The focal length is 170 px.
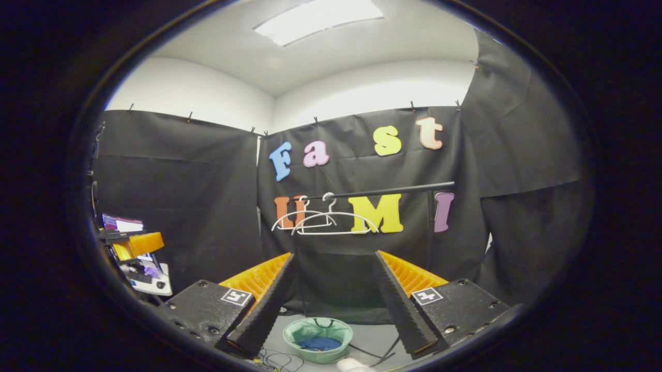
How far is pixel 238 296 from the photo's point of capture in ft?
0.229

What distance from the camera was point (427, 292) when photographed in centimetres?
7.1

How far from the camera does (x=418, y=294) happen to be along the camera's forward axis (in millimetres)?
71
